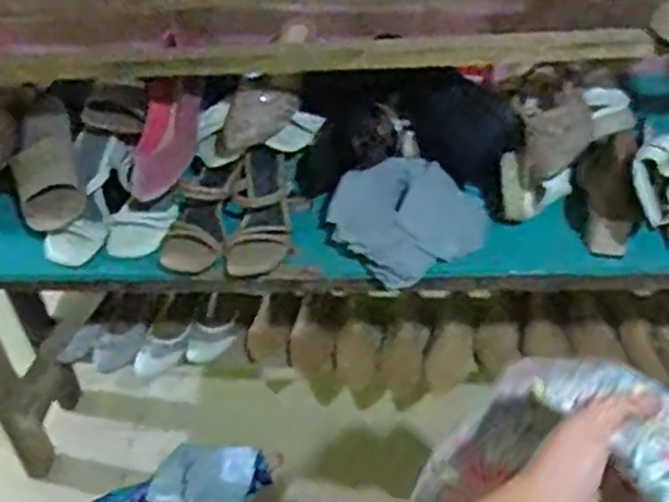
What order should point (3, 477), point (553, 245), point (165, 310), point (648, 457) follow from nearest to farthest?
point (648, 457)
point (553, 245)
point (165, 310)
point (3, 477)

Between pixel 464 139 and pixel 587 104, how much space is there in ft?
0.541

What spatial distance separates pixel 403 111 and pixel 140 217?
0.398 meters

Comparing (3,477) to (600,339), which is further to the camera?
(3,477)

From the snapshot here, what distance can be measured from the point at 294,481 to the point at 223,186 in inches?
27.62

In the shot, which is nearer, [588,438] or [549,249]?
[588,438]

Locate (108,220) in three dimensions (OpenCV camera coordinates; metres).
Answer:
(-0.317, -0.043, 1.047)

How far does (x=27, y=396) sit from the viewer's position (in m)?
1.311

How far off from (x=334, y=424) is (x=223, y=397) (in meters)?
0.237

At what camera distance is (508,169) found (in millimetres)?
987

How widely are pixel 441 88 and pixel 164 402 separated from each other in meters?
0.888

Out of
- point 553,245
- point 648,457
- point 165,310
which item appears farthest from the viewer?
point 165,310

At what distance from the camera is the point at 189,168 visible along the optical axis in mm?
1057

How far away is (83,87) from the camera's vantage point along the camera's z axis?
1081 mm

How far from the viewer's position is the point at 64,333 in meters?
1.223

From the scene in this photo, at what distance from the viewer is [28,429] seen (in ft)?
4.487

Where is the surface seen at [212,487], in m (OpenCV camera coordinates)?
(-0.226, 0.437, 1.385)

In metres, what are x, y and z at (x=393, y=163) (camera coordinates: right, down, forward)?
(0.079, -0.117, 1.013)

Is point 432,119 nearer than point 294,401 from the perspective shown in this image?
Yes

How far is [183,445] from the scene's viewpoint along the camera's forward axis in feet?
4.833

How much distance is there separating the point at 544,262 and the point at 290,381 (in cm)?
71.5

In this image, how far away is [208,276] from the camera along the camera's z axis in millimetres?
1007

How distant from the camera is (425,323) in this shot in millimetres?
1391
